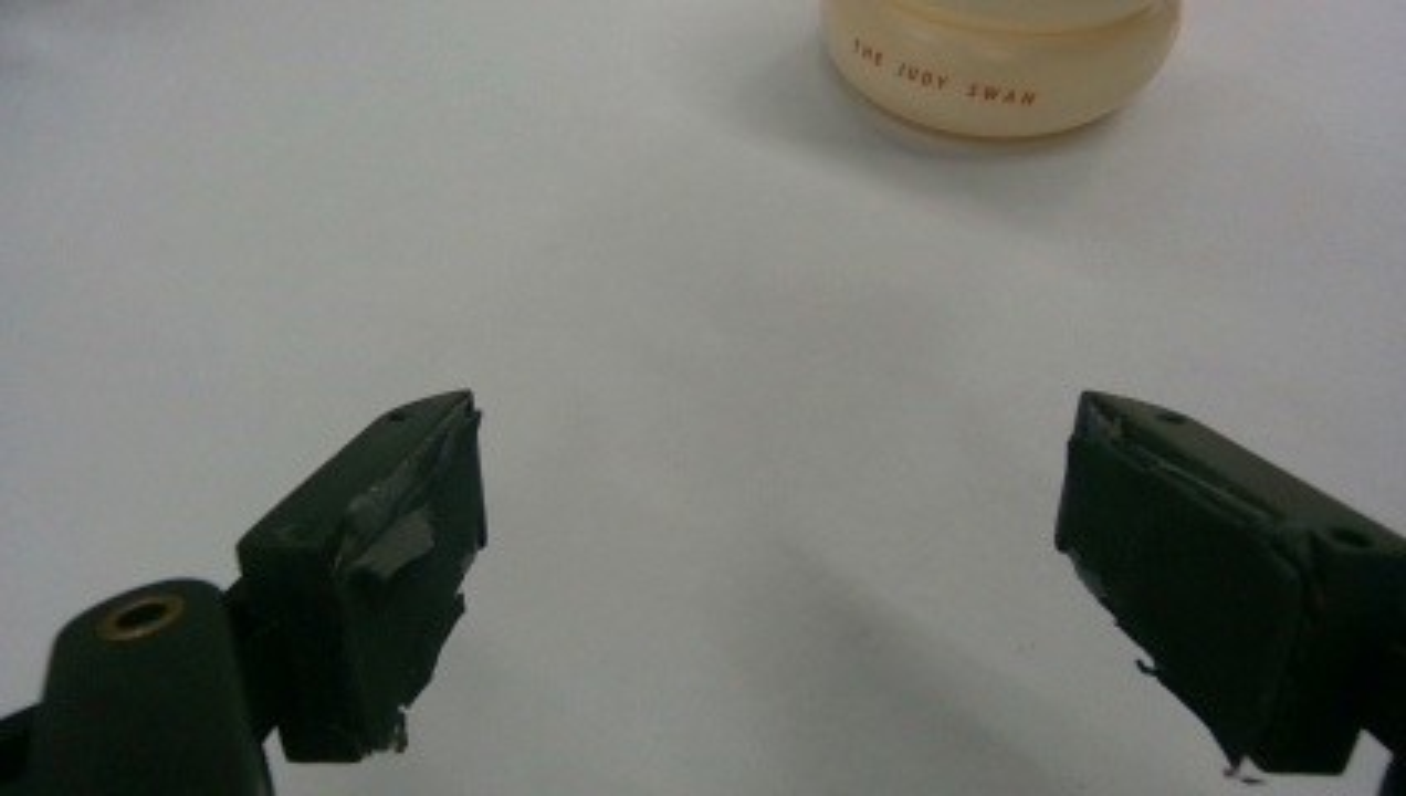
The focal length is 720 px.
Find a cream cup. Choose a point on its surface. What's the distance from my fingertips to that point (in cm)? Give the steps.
Where the fingertips would meet: pixel (758, 453), depth ~ 11.2 cm
Cream cup: pixel (999, 61), depth ~ 18.2 cm
Ahead = object depth - fingertip depth = 18.2 - 11.2 = 7.0 cm
Right of the fingertips ~ 6.7 cm
Down from the fingertips ~ -9.5 cm
Distance = sqrt(ahead**2 + right**2 + down**2) = sqrt(7.0**2 + 6.7**2 + (-9.5)**2) = 13.6 cm
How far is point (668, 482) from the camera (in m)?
0.153
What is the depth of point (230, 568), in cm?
14.6
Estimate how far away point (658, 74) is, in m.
0.237
